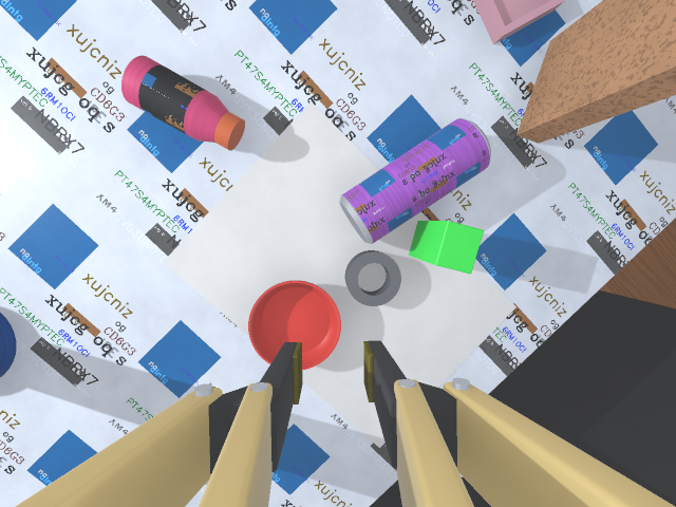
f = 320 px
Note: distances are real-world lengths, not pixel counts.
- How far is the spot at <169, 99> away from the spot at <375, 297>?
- 0.248 m
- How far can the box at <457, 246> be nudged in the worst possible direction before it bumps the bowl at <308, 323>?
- 0.088 m
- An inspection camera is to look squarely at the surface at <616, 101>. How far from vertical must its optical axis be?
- 90 degrees
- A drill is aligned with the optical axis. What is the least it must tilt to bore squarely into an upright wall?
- 83 degrees
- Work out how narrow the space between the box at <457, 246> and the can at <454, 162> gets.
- 0.010 m
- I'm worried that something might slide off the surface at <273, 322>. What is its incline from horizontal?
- 0 degrees
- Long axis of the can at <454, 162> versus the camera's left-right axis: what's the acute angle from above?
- 33 degrees
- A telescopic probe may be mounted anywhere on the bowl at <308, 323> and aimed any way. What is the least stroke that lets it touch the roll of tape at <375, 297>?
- 0.017 m
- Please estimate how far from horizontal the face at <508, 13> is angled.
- 0 degrees
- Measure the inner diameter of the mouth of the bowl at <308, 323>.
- 0.084 m
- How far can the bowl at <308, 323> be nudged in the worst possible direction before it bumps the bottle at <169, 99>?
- 0.129 m
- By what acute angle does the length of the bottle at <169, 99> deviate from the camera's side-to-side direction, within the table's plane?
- 29 degrees
